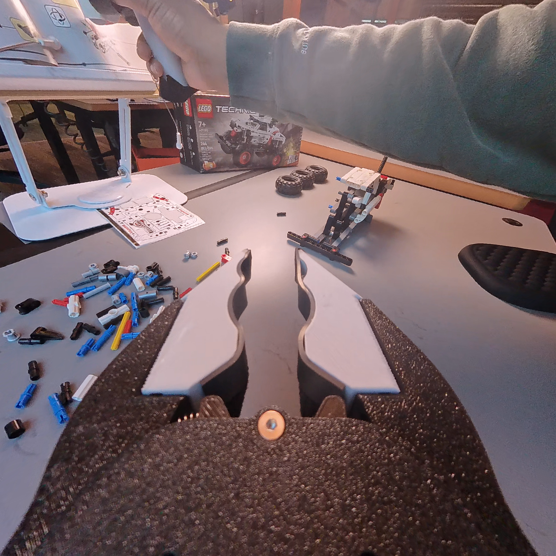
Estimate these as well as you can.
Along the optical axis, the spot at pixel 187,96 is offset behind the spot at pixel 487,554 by 267 millimetres.
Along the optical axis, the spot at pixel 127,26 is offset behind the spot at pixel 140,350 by 234 millimetres.
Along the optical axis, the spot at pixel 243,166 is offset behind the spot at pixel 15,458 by 417 millimetres.
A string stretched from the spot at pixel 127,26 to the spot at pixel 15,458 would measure 472 millimetres.
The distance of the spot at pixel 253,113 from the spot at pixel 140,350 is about 566 millimetres.
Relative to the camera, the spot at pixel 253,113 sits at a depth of 498 millimetres.
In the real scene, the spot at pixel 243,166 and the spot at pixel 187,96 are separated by 257 millimetres, point to point.
